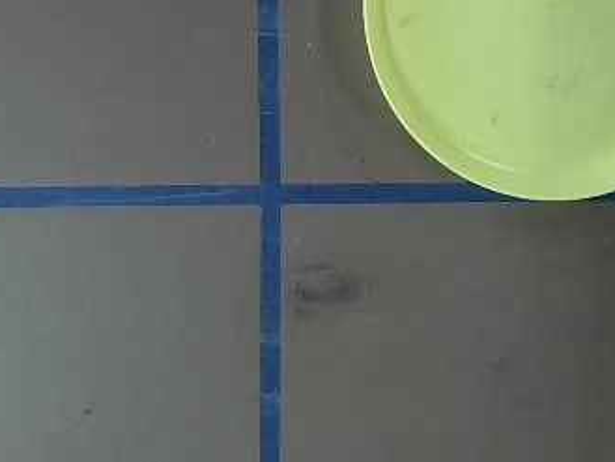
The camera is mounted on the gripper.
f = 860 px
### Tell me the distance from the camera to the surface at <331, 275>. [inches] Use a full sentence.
The z-distance from the camera to the surface at <331, 275> is 17.0 inches.

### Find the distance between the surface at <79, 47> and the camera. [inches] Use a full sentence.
The distance between the lens and the surface at <79, 47> is 16.0 inches.

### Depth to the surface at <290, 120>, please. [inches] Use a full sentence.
Measured from the camera, the surface at <290, 120> is 16.5 inches away.

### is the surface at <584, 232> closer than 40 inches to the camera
yes

